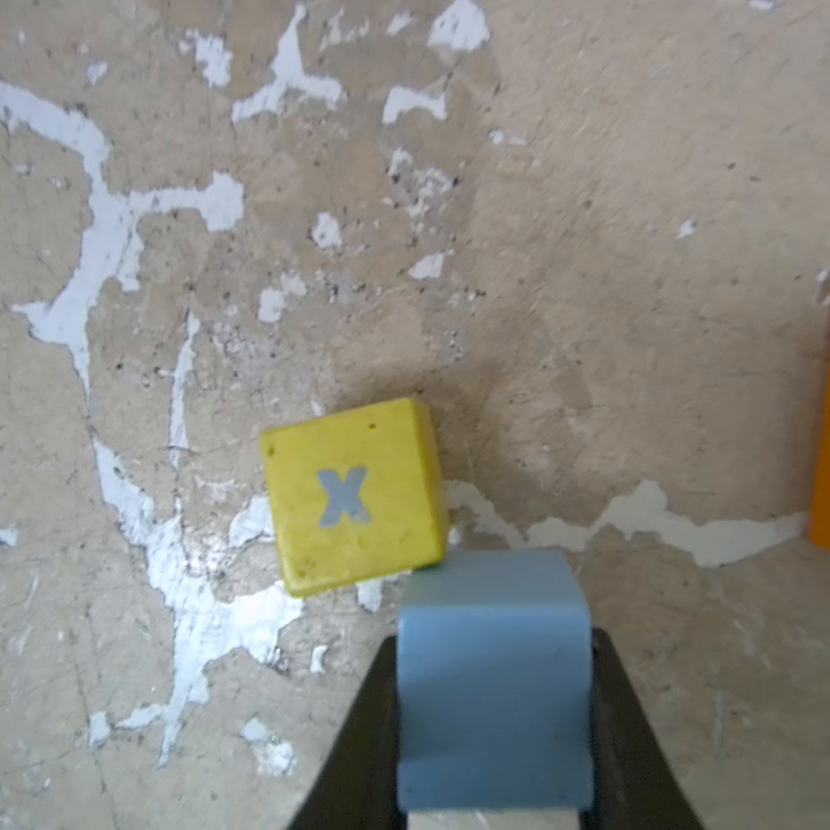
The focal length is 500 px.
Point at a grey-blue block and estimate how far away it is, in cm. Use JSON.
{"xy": [495, 618], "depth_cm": 7.9}
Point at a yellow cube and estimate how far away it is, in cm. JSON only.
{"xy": [351, 466], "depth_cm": 9.2}
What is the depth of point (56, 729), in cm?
11.7
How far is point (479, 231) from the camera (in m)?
0.12
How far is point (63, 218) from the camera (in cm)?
12.4
